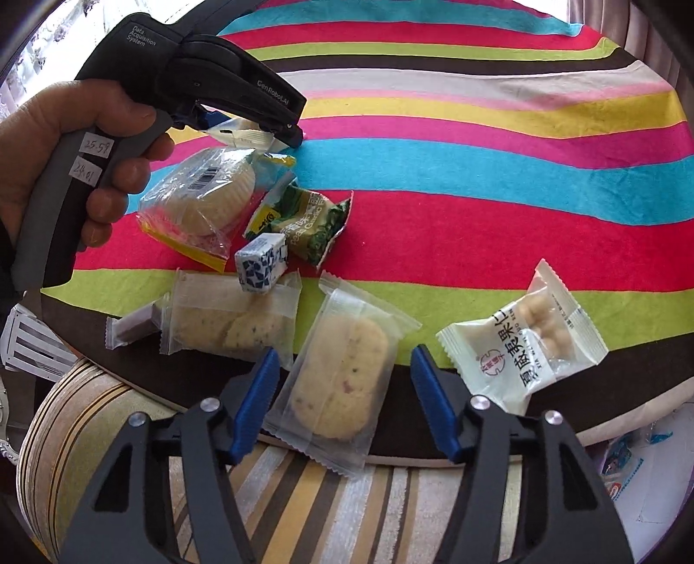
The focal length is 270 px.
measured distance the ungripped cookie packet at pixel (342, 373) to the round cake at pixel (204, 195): 12.3cm
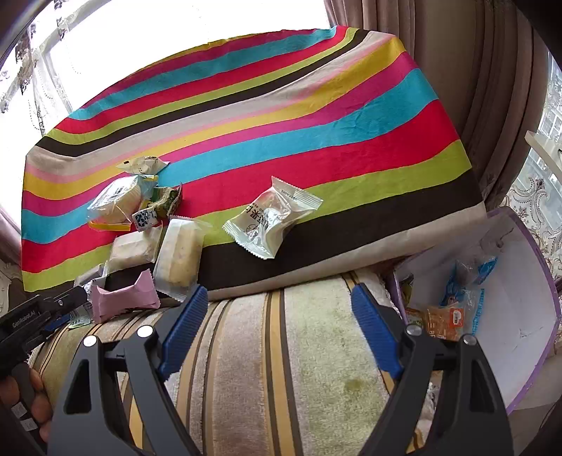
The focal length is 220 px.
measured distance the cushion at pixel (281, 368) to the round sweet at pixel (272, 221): 11.9cm
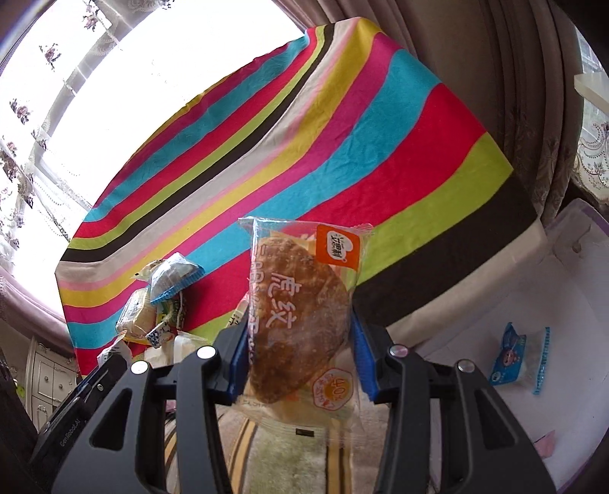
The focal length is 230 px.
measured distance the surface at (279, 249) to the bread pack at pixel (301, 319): 3.6cm
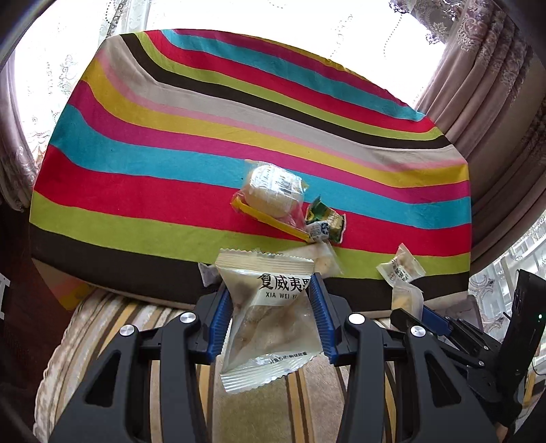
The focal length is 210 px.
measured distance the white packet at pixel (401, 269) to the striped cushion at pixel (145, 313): 32.4cm
